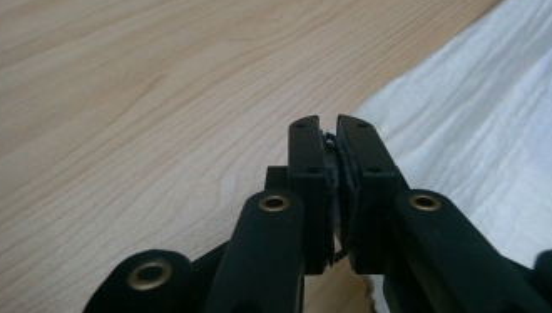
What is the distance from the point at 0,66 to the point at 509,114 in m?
0.275

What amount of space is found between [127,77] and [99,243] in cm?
9.0

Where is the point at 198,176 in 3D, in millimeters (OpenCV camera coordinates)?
(-35, 9, 169)

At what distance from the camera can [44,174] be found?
169 millimetres

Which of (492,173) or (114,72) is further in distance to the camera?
(114,72)

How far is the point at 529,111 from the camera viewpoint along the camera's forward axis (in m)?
0.189

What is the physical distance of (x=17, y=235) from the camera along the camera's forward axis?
0.508ft

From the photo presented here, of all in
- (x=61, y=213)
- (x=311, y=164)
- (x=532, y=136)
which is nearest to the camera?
(x=311, y=164)

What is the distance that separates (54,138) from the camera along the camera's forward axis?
0.179 m

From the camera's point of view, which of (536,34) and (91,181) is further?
(536,34)

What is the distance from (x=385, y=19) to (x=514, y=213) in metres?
0.139

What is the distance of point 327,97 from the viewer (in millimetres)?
193

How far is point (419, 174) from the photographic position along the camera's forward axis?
0.169m

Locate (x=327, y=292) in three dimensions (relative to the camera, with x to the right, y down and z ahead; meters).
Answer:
(0.020, 0.053, 0.142)

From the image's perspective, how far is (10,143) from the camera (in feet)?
0.582

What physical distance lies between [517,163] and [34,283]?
219 millimetres

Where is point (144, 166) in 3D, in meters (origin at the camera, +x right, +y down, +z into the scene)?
(-0.060, 0.005, 0.171)

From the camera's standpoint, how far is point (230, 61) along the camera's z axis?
206 mm

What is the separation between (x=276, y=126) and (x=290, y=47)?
0.188ft

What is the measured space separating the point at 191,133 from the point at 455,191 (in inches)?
5.10

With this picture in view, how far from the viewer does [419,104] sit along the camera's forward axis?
19.1 cm

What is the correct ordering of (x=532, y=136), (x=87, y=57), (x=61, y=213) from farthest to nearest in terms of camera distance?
(x=87, y=57), (x=532, y=136), (x=61, y=213)

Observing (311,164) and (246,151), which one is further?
(246,151)
